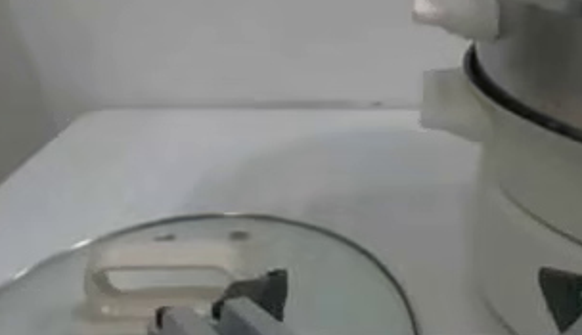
Operator: Compared to the spot at pixel (x=362, y=291), how much farther from the lens is the spot at pixel (x=196, y=173)?
Robot: around 175 mm
Operator: please estimate depth for the spot at pixel (x=52, y=96)
Robot: around 770 mm
Operator: What's the depth to the spot at pixel (x=435, y=44)?
Robot: around 669 mm
Operator: Tell me how far into the scene the spot at pixel (x=316, y=295) sits, measured from the camera.
Robot: around 424 mm
Operator: How far is the spot at pixel (x=416, y=133) from where the picture was taken?
Robot: around 641 mm
